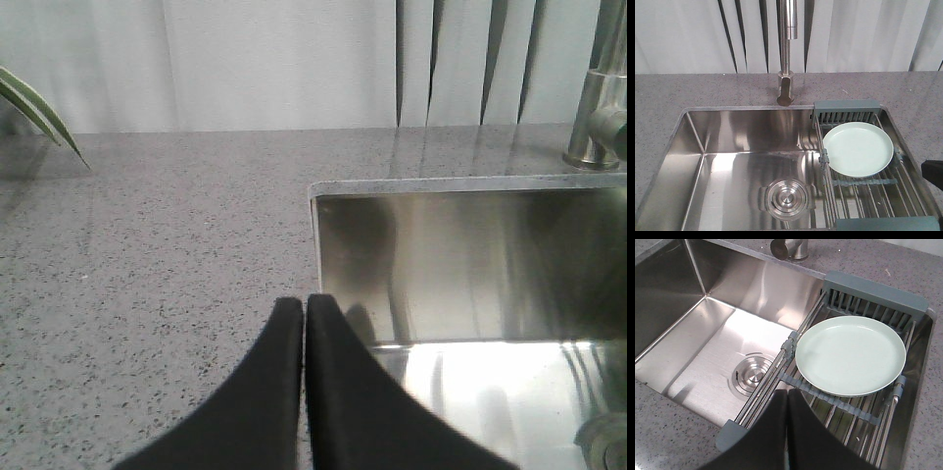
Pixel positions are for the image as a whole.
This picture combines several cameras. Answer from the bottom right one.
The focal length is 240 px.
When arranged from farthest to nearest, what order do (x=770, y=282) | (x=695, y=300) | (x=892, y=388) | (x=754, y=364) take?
(x=695, y=300), (x=754, y=364), (x=770, y=282), (x=892, y=388)

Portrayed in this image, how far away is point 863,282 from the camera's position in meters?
0.46

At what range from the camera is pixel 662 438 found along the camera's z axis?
300 mm

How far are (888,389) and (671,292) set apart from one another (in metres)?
0.56

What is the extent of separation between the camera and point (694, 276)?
66.4 centimetres

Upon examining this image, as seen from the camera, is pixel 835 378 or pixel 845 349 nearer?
pixel 835 378

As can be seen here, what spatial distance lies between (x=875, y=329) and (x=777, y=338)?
267 millimetres

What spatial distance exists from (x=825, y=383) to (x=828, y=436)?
1.082 ft

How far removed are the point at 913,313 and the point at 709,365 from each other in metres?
0.46

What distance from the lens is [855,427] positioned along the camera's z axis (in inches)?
15.48

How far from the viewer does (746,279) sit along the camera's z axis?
23.37 inches

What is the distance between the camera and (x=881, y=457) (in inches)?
11.83

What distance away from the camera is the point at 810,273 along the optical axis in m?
0.49

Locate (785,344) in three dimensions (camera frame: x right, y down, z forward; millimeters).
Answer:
(-6, -16, 395)

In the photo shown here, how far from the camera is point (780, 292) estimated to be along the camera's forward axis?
1.875 feet

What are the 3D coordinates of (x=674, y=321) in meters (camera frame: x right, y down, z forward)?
(-0.315, -0.091, 0.669)

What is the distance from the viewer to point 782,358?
40.8cm

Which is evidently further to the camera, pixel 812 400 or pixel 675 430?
pixel 812 400

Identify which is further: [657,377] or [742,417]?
[657,377]

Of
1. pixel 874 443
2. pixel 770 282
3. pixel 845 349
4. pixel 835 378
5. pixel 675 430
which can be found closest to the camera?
pixel 675 430

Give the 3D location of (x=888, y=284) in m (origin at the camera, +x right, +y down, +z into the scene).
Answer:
(0.191, -0.134, 0.463)

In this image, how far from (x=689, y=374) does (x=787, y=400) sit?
1.785ft

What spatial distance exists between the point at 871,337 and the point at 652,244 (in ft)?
1.68
